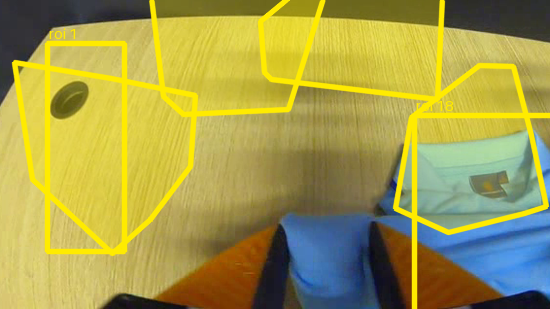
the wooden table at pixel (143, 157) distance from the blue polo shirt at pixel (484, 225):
281 millimeters
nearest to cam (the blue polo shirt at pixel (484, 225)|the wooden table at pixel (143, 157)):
the blue polo shirt
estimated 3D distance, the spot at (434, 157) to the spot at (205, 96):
215 millimeters
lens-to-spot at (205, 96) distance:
286 millimeters
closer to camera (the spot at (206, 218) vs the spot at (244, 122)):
the spot at (206, 218)
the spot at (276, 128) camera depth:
264 millimeters
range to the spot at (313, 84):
283 millimeters
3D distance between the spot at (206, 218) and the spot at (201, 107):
115 millimeters
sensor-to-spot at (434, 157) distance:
231 millimeters
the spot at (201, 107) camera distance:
280 millimeters
